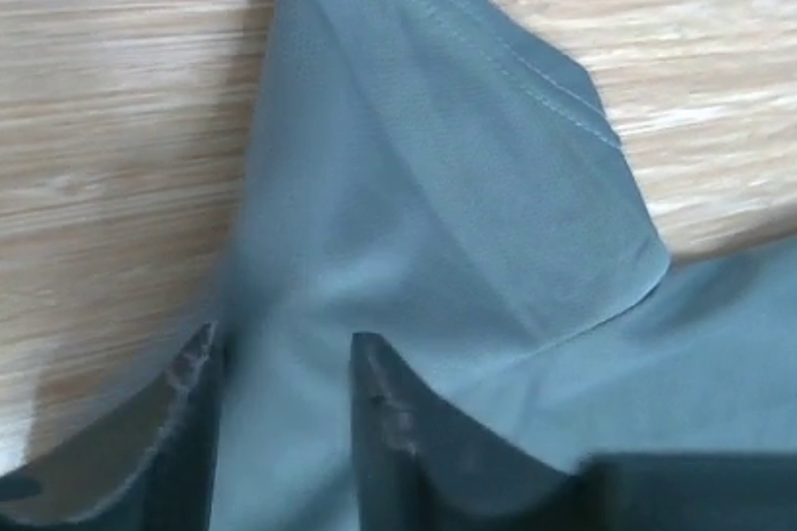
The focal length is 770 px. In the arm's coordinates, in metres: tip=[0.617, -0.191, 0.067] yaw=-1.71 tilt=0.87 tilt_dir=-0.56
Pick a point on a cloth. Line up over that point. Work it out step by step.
Cloth: at (443, 198)
Where the gripper would land: (218, 308)
Offset right in the image: about 0.062 m
Offset up in the image: about 0.025 m
Image right, in the arm's axes = (cos(yaw), sin(yaw)) = (cos(-1.71), sin(-1.71)) = (-0.139, -0.990)
Image up, in the arm's axes = (-sin(yaw), cos(yaw)) = (0.990, -0.139)
Move = offset right * image right + offset up * image up = 0.062 * (-0.139, -0.990) + 0.025 * (0.990, -0.139) = (0.016, -0.065) m
New position = tip + move = (0.617, -0.191) + (0.016, -0.065) = (0.633, -0.256) m
Length of the move = sqrt(0.016^2 + (-0.065)^2) = 0.067 m
Lined up before the move (within 0.02 m)? 0.067 >= 0.02, so no
